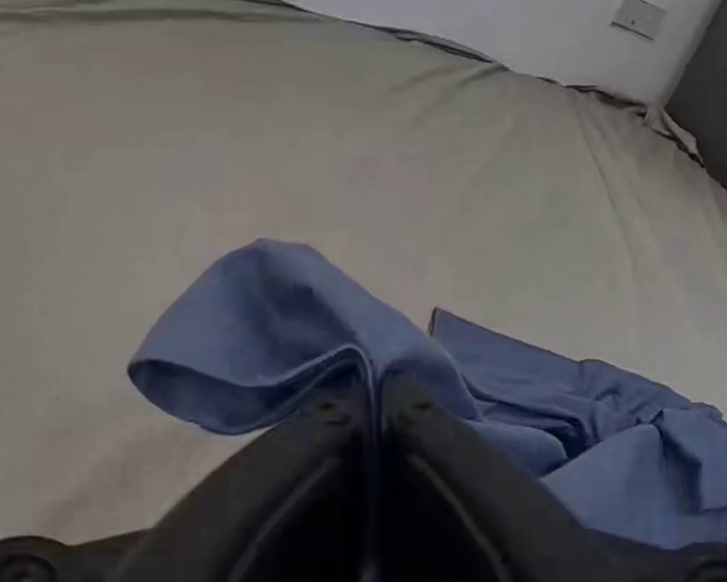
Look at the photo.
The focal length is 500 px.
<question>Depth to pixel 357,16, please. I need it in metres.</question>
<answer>0.988 m</answer>
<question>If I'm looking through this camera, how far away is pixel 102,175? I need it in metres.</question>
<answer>0.465 m</answer>
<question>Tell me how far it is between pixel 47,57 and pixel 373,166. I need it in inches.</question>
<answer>19.5 in</answer>
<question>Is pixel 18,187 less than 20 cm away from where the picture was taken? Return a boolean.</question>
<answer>false</answer>
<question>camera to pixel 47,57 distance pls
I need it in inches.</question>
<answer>22.0 in</answer>
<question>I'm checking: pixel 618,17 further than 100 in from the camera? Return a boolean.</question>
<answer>false</answer>
